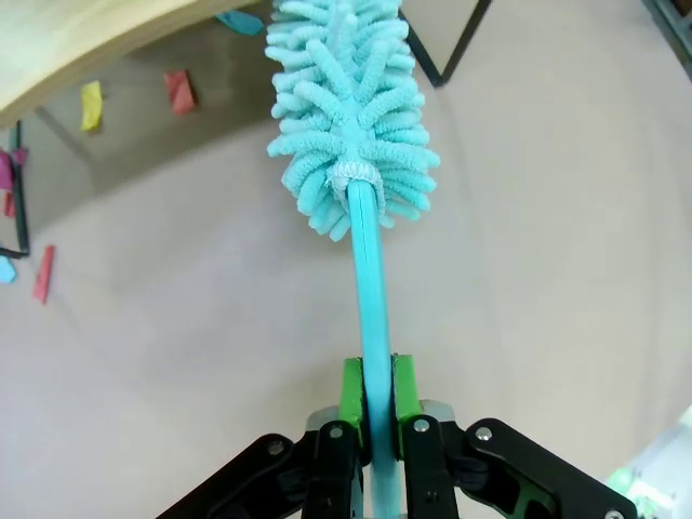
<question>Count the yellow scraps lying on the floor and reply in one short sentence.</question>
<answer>There is one yellow scrap on the floor.</answer>
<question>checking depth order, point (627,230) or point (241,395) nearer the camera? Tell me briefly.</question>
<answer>Point (241,395) is the nearer one.</answer>
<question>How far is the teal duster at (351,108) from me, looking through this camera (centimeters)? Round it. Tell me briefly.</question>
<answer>Approximately 14 cm.</answer>
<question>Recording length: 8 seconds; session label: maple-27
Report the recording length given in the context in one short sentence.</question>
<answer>The recording length is 8 seconds.</answer>
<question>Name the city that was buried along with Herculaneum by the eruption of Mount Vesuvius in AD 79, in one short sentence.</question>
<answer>The city of Pompeii was buried along with Herculaneum.</answer>
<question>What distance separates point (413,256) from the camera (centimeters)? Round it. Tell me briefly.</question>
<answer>Its depth is about 29 cm.</answer>
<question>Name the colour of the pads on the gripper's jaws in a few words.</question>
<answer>Bright green</answer>
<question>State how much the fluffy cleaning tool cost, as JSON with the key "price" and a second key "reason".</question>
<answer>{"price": null, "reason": "The photo doesn't show what it cost, so I can't tell."}</answer>
